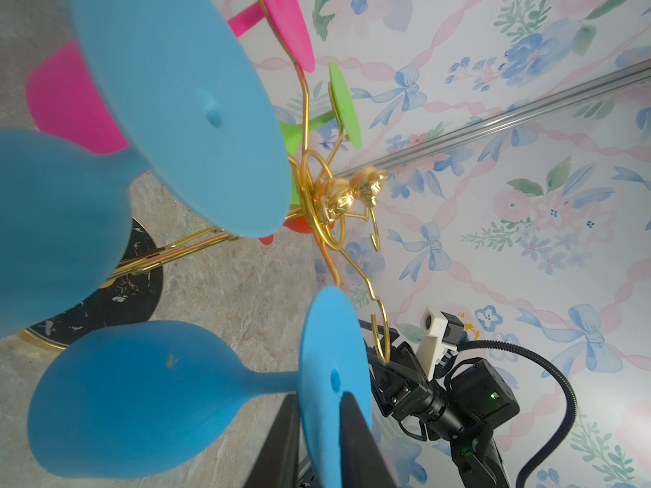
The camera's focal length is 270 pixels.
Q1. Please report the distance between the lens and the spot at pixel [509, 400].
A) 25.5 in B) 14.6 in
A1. B) 14.6 in

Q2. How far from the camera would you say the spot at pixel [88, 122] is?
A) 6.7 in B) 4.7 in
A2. A) 6.7 in

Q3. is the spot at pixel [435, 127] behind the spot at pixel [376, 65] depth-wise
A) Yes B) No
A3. A) Yes

